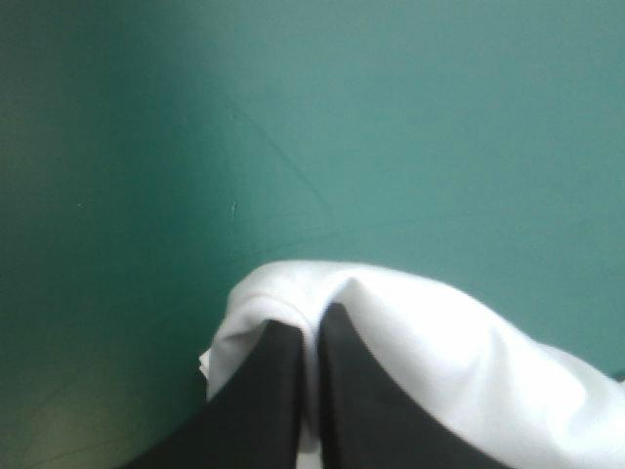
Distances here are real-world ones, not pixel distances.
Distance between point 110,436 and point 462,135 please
213 millimeters
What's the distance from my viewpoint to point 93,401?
212 millimeters
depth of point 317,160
237 millimeters
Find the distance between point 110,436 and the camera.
210 millimeters
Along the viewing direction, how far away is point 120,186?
230 millimeters
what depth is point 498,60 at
252 millimeters
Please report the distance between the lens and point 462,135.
243 millimeters
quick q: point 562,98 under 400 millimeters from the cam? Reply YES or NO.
YES
